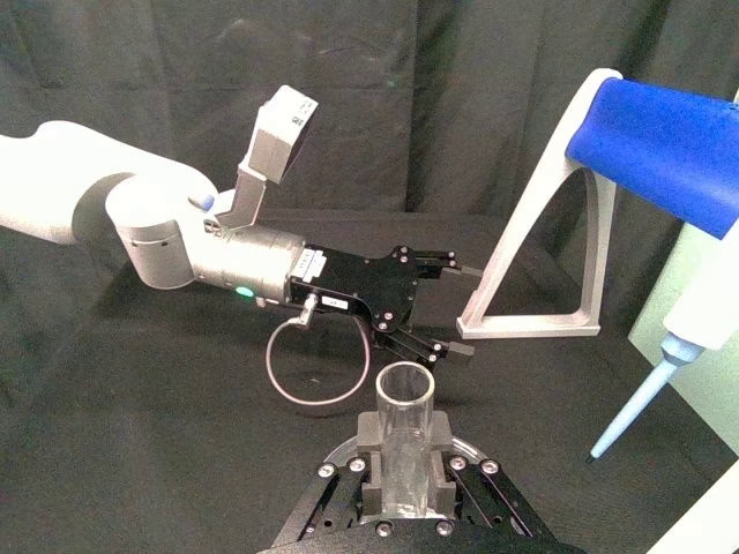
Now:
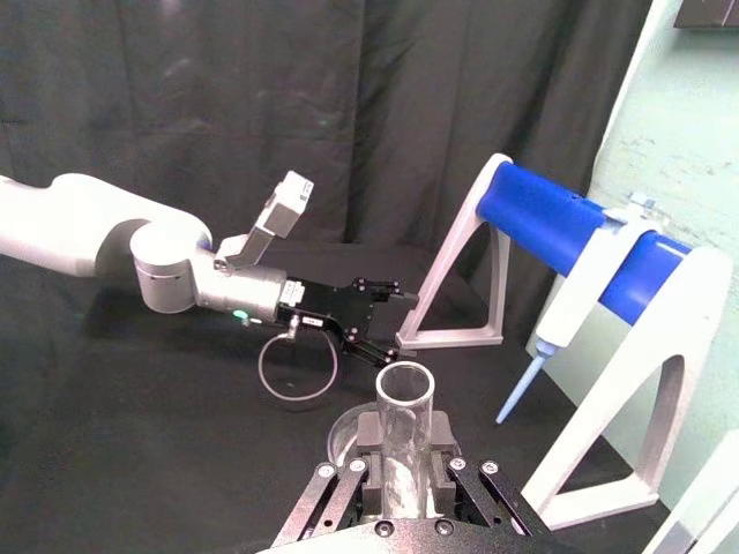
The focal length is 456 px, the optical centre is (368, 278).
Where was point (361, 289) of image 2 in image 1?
[403, 260]
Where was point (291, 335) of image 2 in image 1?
[303, 320]
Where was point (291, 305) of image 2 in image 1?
[306, 280]
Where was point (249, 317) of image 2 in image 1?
[260, 296]
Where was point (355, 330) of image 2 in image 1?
[389, 316]
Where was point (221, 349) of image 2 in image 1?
[239, 333]
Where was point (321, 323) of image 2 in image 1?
[346, 305]
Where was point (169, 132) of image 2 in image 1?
[204, 88]
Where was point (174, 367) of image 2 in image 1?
[182, 354]
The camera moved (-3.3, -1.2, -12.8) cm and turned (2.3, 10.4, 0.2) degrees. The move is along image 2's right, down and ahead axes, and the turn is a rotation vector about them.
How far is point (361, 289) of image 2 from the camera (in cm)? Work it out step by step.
Match in image 1: (403, 260)
Lens distortion: small
Corrected for the turn = (403, 260) rotated by (-2.3, -10.4, -0.2) degrees = (320, 278)
Parallax in x = 320 − 361 = -41 px
Pixels from centre = 320 − 368 = -48 px
Depth = (focal length × move right − pixels from centre × move ahead) / parallax = (456 × (-3.3) − (-48) × (-12.8)) / (-41) = (-1504.8 − 614.4) / (-41) = -2119.2 / (-41) = 51.7 cm
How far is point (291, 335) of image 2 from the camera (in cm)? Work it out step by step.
Match in image 1: (303, 320)
Lens distortion: small
Corrected for the turn = (303, 320) rotated by (-2.3, -10.4, -0.2) degrees = (215, 341)
Parallax in x = 215 − 291 = -76 px
Pixels from centre = 215 − 368 = -153 px
Depth = (focal length × move right − pixels from centre × move ahead) / parallax = (456 × (-3.3) − (-153) × (-12.8)) / (-76) = (-1504.8 − 1958.4) / (-76) = -3463.2 / (-76) = 45.6 cm
